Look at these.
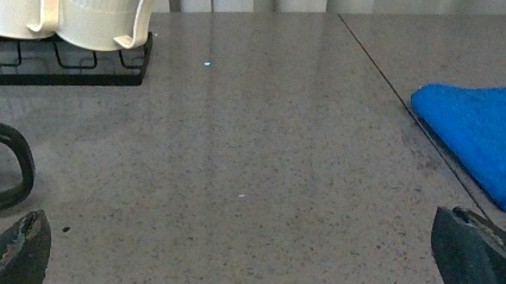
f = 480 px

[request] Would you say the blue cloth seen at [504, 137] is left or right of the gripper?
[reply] Right.
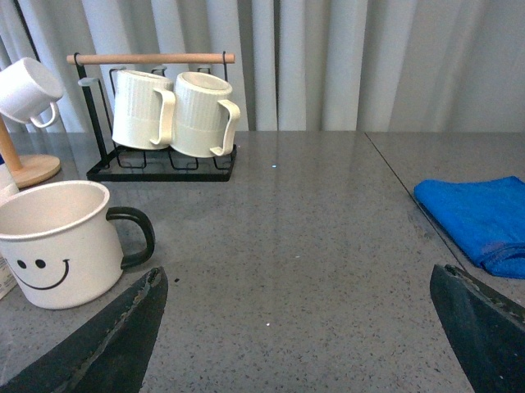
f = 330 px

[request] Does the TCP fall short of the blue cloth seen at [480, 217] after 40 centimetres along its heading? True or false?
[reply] False.
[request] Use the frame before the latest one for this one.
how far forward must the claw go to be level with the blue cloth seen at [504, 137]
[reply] 24.2 centimetres.
